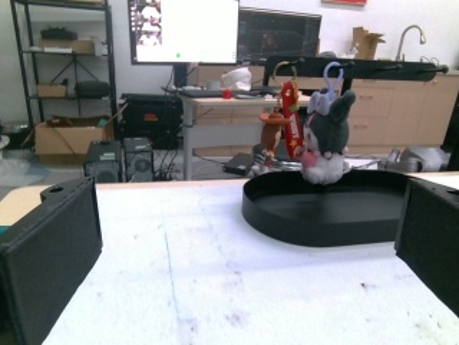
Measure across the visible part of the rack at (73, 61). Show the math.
True size ~ 83.7 cm
Edges: (20, 62), (112, 50)
Size in the image = sqrt((112 - 20)**2 + (62 - 50)**2) = 93 px
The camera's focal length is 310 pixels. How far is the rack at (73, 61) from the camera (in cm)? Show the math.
Depth = focal length * true size / size in the image = 310 * 83.7 / 93 = 279.0 cm
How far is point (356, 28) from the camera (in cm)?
303.1
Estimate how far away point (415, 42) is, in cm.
332.7
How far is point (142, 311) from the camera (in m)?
0.240
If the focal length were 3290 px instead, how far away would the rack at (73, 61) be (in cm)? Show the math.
Depth = focal length * true size / size in the image = 3290 * 83.7 / 93 = 2961.0 cm
